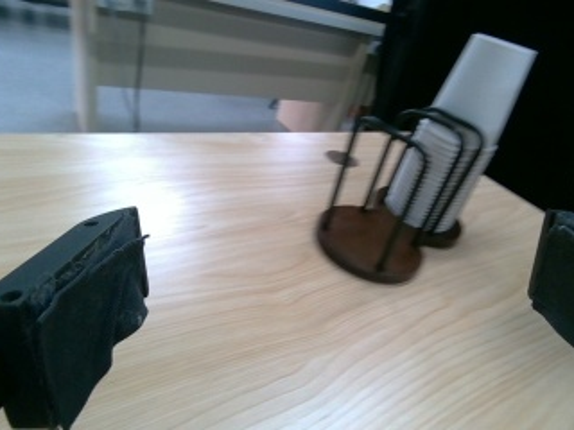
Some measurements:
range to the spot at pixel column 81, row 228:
0.08 m
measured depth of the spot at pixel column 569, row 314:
0.08 m
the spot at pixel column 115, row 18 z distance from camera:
1.31 m
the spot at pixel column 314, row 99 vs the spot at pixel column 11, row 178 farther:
The spot at pixel column 314, row 99
